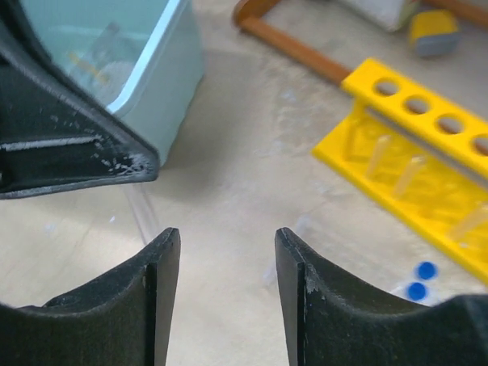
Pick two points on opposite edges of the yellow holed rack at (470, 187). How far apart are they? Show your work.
True span ≈ 11.3 cm
Opposite edges: (406, 223), (483, 120)
Span in pixels = √((483 - 406)² + (223 - 120)²) = 129 px
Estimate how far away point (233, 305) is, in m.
0.35
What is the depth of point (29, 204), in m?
0.45
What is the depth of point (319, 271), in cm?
9.7
